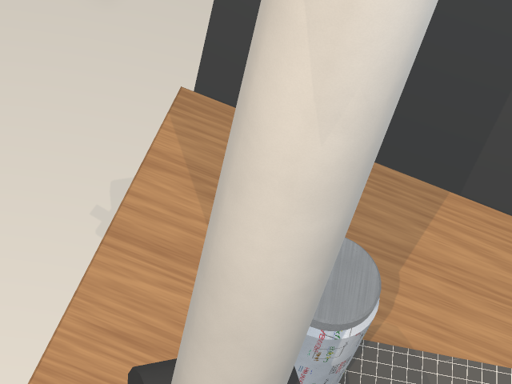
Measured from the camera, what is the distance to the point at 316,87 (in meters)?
0.489

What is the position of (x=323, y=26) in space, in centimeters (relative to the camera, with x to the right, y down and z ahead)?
(2.6, -6.3, 46.4)

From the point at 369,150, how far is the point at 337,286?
1.296 feet

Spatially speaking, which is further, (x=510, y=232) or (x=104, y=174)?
(x=104, y=174)

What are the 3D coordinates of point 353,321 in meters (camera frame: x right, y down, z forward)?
(0.072, 0.096, 0.906)

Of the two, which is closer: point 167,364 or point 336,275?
point 167,364

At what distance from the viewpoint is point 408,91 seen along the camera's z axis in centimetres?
126.0

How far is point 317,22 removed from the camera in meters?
0.464

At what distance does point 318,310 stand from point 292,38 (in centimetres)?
45.3

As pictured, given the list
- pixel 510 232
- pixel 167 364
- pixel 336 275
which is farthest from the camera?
pixel 510 232

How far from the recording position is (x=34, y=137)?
1.991m

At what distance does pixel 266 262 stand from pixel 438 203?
598 mm

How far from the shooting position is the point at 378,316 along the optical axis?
3.541 feet

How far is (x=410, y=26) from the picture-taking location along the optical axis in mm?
468

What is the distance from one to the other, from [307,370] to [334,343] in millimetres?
48

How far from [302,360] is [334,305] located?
0.207ft

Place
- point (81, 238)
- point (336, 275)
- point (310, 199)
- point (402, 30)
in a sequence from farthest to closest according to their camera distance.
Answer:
1. point (81, 238)
2. point (336, 275)
3. point (310, 199)
4. point (402, 30)

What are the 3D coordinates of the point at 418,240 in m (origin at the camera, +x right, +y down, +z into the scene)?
(0.151, 0.045, 1.133)

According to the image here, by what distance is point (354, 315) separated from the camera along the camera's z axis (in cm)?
90.7

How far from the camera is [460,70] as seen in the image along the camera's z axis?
1.212 meters

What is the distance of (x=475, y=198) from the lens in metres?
1.354

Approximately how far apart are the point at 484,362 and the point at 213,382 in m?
0.443

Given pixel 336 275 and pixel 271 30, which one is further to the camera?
pixel 336 275
